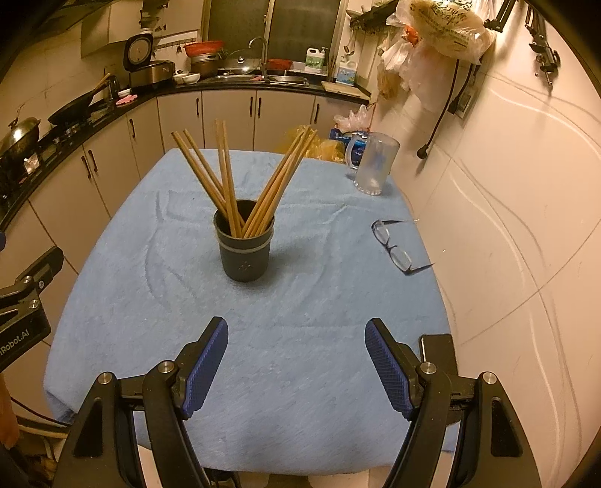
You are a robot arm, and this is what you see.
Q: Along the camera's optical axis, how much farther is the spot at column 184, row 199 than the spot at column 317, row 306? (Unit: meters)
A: approximately 0.105 meters
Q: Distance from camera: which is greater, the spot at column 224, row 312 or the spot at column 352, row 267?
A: the spot at column 352, row 267
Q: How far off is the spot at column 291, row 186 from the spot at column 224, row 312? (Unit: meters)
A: approximately 0.337 meters
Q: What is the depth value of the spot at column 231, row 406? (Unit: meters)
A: approximately 0.234 meters
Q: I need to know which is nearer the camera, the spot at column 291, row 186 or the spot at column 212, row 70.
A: the spot at column 291, row 186
